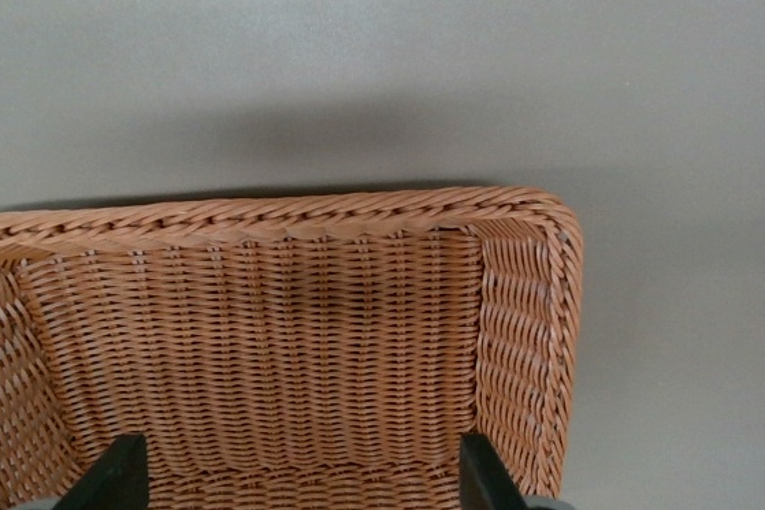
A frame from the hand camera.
Give the horizontal offset in the image from the fingertips to the basket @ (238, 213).
[A] 0.036 m left
[B] 0.036 m right
Answer: A
Estimate the vertical offset, in the gripper's frame, from the end-effector axis to the basket.
[A] 0.069 m down
[B] 0.069 m up
Answer: B
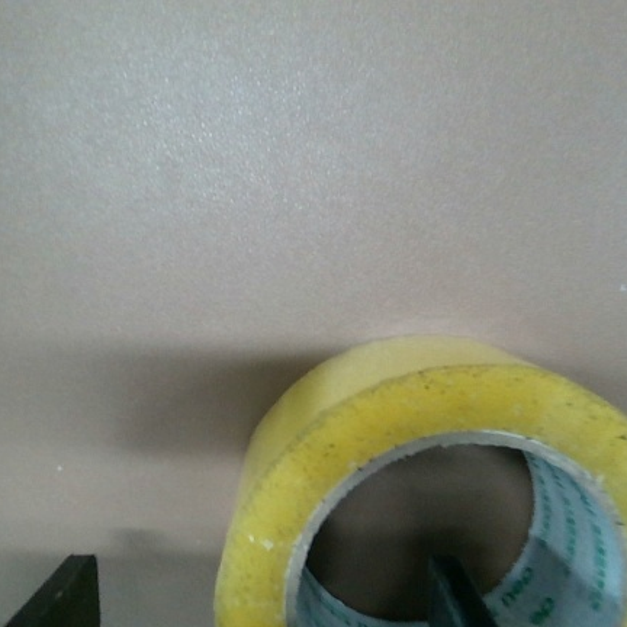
Give the horizontal offset in the image from the fingertips to the tape @ (309, 481).
Answer: 0.012 m right
Estimate the vertical offset, in the gripper's frame, from the end-effector axis to the tape @ (309, 481).
[A] 0.040 m up
[B] 0.040 m down
Answer: A
